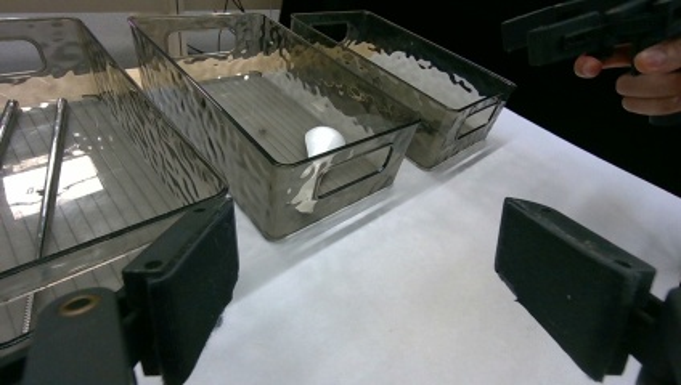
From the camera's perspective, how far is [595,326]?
0.07 metres

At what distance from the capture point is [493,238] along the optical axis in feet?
1.06

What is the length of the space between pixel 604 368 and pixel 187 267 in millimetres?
82

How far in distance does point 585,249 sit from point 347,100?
0.32 m

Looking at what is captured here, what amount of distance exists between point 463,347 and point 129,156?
30.5 cm

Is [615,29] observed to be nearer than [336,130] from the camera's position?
Yes

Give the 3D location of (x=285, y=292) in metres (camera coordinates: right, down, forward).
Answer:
(-0.038, 0.069, 0.239)

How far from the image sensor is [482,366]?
22.8 cm

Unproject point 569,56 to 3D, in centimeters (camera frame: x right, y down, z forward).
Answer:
(15.6, -9.3, 23.6)

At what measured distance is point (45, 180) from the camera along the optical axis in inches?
10.20

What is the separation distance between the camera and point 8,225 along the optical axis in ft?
0.75

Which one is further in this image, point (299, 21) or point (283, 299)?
point (299, 21)

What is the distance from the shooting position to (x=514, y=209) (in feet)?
0.29

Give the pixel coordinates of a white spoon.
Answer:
(322, 143)

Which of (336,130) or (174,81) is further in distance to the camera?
(336,130)

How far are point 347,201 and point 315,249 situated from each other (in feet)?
0.18

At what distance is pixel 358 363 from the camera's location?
213mm

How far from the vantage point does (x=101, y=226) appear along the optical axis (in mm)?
241
